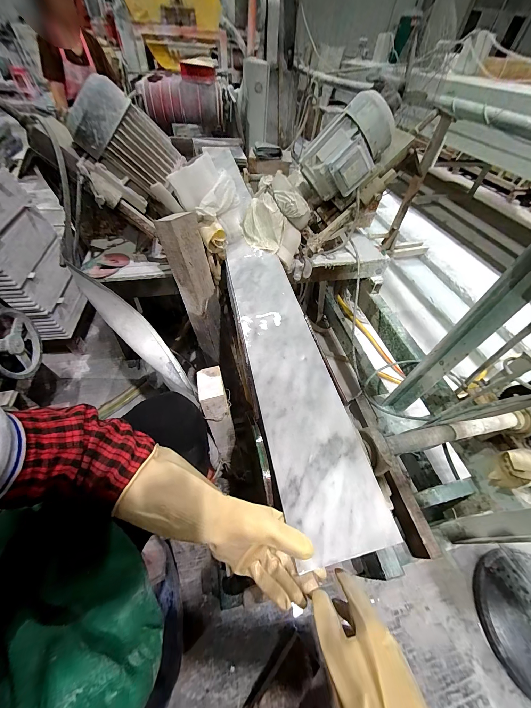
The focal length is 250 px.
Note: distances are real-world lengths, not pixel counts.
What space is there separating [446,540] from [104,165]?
1.26 metres

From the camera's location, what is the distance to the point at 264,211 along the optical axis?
2.488ft

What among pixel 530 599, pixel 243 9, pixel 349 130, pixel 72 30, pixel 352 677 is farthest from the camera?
pixel 243 9

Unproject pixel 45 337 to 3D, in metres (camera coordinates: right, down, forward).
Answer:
(-0.962, -0.072, 1.110)

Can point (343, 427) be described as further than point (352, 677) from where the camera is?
Yes

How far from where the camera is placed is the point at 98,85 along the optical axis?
49.5 cm

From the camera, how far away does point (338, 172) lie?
0.66 metres

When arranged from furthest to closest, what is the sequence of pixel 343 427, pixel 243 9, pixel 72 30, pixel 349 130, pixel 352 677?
pixel 243 9, pixel 72 30, pixel 349 130, pixel 343 427, pixel 352 677

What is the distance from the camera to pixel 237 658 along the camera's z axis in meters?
0.77

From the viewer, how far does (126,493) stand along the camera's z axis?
300 millimetres

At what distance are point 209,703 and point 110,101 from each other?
150.9 cm

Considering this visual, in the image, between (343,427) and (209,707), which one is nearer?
(343,427)

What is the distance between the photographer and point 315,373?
503 mm

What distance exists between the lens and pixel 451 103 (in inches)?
55.32

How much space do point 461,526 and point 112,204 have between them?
120.8 cm

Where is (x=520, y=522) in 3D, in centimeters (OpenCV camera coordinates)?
(53.5, 35.4, 53.4)

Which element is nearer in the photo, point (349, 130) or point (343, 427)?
point (343, 427)

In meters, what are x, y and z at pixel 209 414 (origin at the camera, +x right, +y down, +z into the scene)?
(-0.114, 0.124, 0.518)

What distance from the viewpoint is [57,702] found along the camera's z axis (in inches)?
8.87

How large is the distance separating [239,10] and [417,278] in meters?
2.08

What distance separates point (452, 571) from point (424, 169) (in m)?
2.23

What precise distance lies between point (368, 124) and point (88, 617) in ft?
3.43

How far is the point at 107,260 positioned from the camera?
76.7 centimetres
